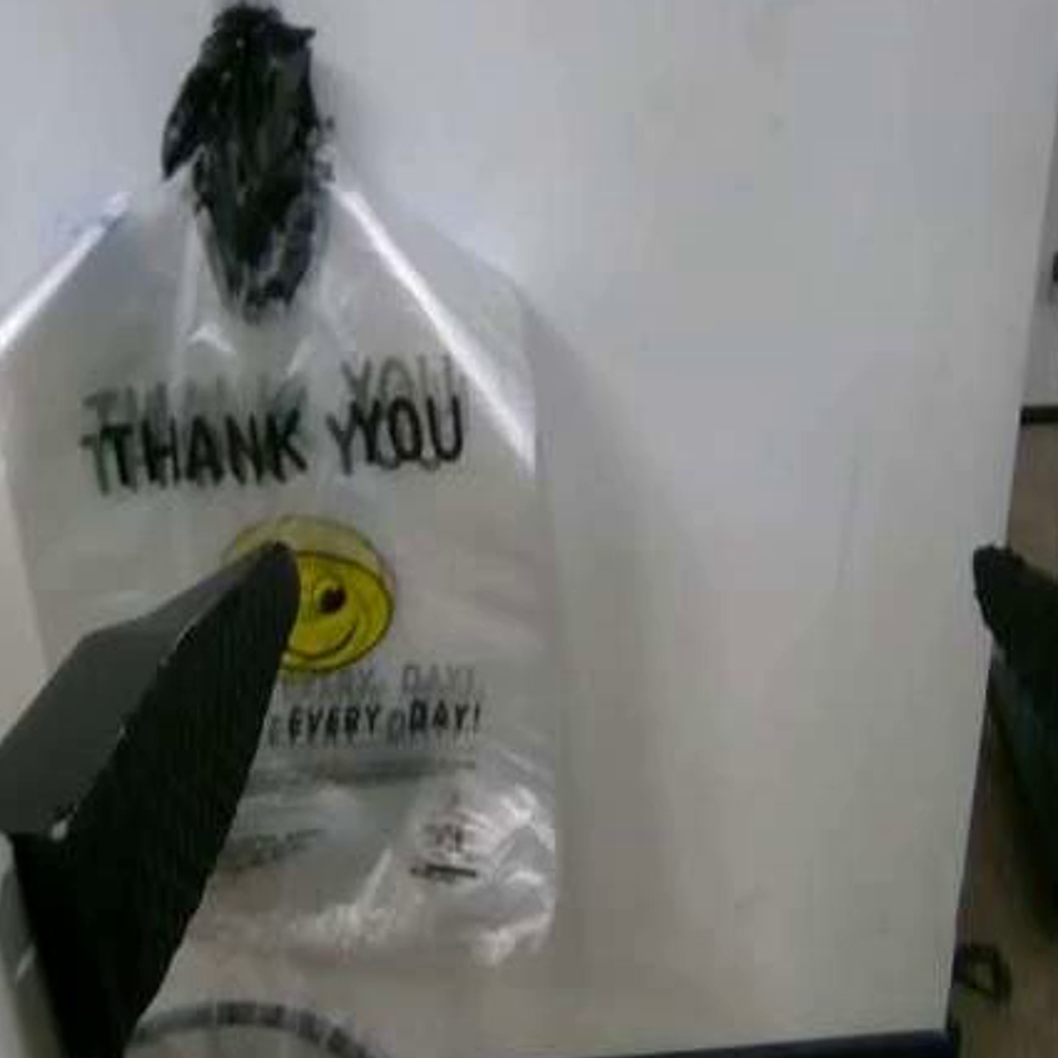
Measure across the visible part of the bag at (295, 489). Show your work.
Actual size ~ 32.3 cm
Edge pixels: (16, 515), (537, 467)
Size in pixels = sqrt((537 - 16)**2 + (515 - 467)**2) = 523 px
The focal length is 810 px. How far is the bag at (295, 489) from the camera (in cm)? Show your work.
Distance from the camera = focal length * actual size / size in pixels = 810 * 32.3 / 523 = 50.0 cm
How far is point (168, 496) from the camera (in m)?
0.50
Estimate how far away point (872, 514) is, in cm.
56.8
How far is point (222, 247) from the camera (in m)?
0.47
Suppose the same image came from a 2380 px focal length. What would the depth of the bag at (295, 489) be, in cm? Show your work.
Distance from the camera = focal length * actual size / size in pixels = 2380 * 32.3 / 523 = 147.0 cm
